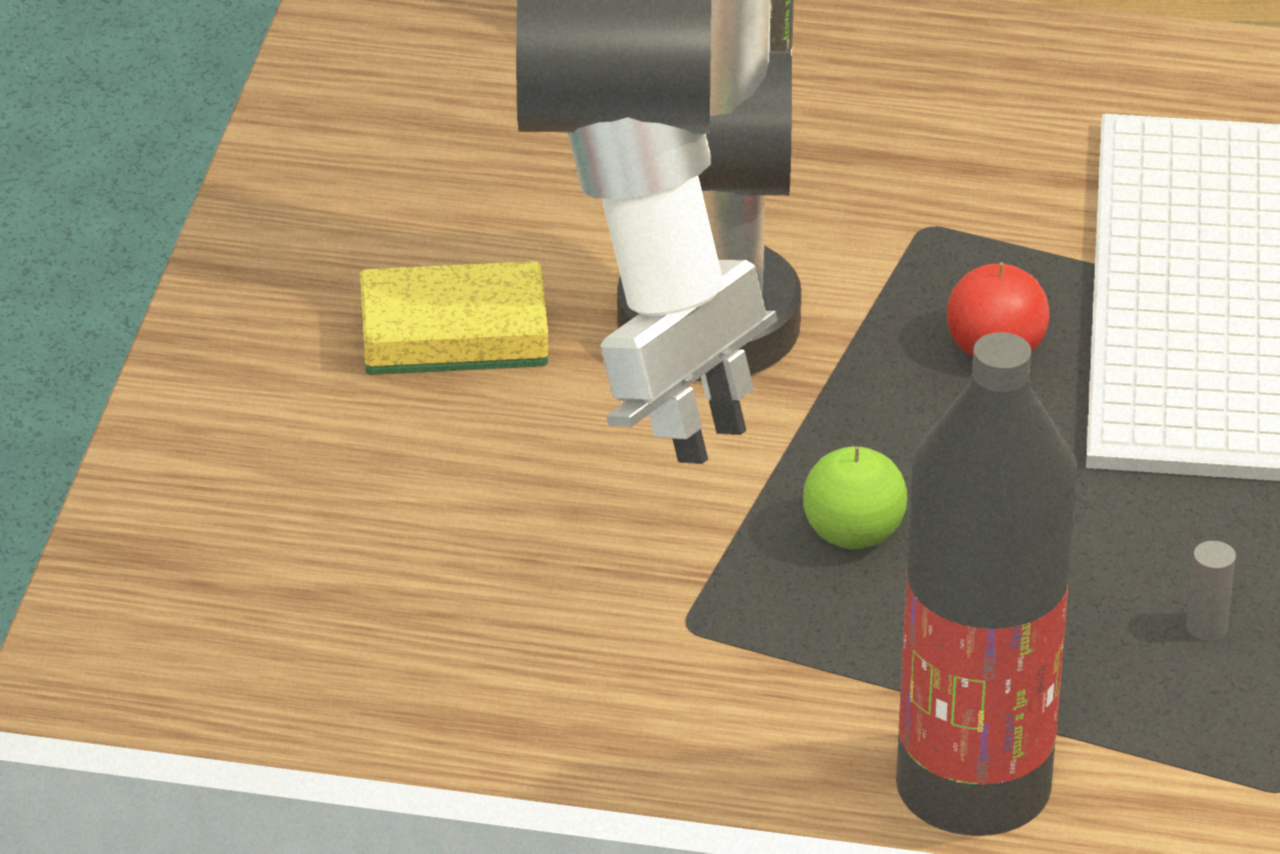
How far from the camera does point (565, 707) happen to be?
2677 mm

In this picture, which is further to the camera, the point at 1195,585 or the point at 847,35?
the point at 847,35

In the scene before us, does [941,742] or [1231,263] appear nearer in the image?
[941,742]

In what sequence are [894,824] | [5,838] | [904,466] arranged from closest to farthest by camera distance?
[5,838]
[894,824]
[904,466]

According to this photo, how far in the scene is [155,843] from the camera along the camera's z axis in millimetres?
2396

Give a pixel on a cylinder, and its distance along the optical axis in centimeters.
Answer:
(1211, 590), 269.7 centimeters

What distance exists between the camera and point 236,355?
2928 millimetres

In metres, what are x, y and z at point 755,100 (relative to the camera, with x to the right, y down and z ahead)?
(0.070, -0.197, 2.806)

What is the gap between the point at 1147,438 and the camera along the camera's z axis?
9.312ft

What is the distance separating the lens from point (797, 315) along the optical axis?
2922 mm

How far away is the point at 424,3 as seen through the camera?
10.602 ft

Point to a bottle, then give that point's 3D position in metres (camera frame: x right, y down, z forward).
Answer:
(985, 602), at (0.185, 0.094, 2.487)

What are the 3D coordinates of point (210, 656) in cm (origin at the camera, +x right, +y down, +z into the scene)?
(-25.0, 13.4, 271.0)

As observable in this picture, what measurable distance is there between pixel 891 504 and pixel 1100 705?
18.0 cm

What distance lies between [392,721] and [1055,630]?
39.8 centimetres

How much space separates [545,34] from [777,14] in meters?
0.808

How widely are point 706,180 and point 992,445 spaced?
1.444 feet

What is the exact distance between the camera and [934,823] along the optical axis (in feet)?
8.532

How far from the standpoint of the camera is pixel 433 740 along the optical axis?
2656 mm
